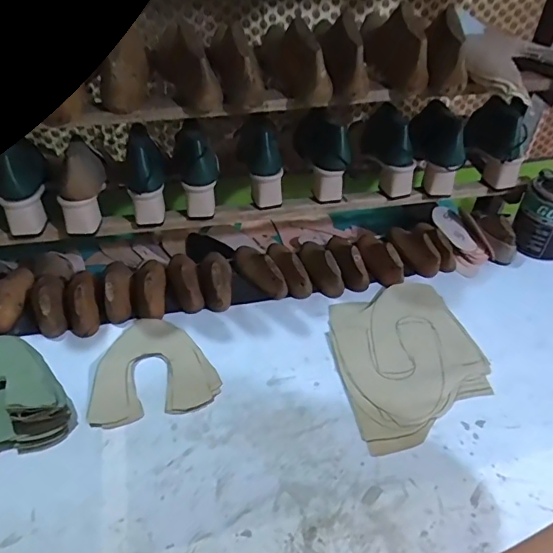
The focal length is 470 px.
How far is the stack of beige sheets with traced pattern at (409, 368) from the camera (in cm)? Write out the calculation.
Edges: (378, 291), (428, 432)
True size parallel to the image plane ≈ 22.7 cm
Apparent size = √((428 - 378)² + (432 - 291)²) = 150 px
Depth = focal length × true size / apparent size = 470 × 22.7 / 150 = 71.1 cm
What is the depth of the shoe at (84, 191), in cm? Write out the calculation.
Edges: (81, 139), (71, 234)
True size parallel to the image plane ≈ 15.1 cm
Apparent size = √((81 - 71)² + (234 - 139)²) = 96 px
Depth = focal length × true size / apparent size = 470 × 15.1 / 96 = 73.9 cm
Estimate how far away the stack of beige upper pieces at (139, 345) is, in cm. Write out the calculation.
Edges: (93, 381), (221, 381)
True size parallel to the image plane ≈ 18.7 cm
Apparent size = 221 - 93 = 128 px
Depth = focal length × true size / apparent size = 470 × 18.7 / 128 = 68.7 cm
